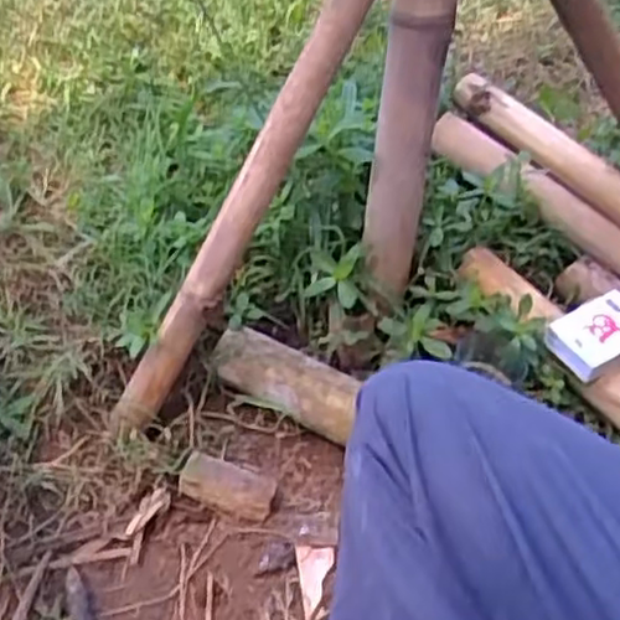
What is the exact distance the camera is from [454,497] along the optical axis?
52.6 cm

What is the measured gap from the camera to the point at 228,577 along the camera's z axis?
76.0cm

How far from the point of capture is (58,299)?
887 mm

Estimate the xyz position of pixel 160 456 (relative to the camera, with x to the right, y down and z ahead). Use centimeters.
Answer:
(-14.3, 13.9, 80.7)

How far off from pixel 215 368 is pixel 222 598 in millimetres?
231

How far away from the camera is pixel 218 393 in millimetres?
887

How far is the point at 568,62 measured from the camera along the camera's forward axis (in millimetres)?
1307

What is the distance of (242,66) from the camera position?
1186 mm

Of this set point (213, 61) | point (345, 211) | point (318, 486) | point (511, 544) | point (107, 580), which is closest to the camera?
point (511, 544)

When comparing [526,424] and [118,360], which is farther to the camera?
[118,360]

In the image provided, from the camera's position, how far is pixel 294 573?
30.24 inches

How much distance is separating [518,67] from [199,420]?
0.754 m

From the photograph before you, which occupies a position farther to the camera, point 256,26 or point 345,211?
point 256,26

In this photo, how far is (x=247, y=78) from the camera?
1.185 m

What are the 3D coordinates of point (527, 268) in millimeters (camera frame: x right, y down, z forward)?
(251, -49, 994)

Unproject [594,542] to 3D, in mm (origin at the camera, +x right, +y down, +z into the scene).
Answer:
(154, 126, 482)

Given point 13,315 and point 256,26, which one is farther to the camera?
point 256,26

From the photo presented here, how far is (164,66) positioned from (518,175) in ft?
1.686

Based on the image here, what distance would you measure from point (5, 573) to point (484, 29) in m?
1.043

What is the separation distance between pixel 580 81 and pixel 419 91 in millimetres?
561

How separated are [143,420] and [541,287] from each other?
18.92 inches

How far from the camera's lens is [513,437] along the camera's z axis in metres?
0.541

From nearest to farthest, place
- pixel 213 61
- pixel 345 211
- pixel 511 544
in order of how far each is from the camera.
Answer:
pixel 511 544 → pixel 345 211 → pixel 213 61
